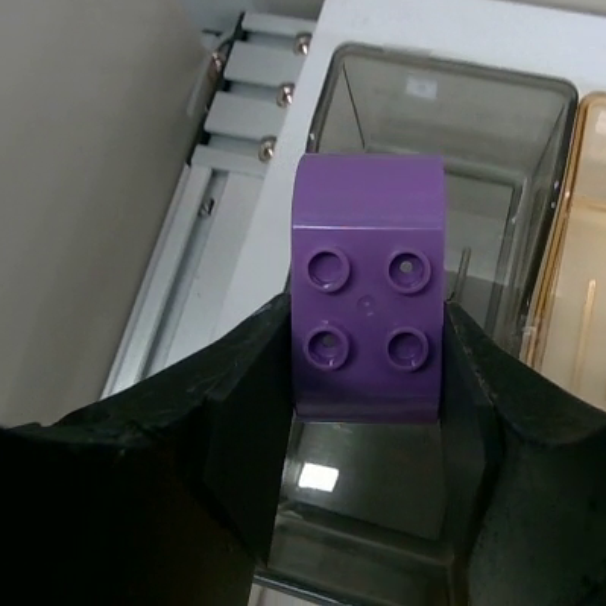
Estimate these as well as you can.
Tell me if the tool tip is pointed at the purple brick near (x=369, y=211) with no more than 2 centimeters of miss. No
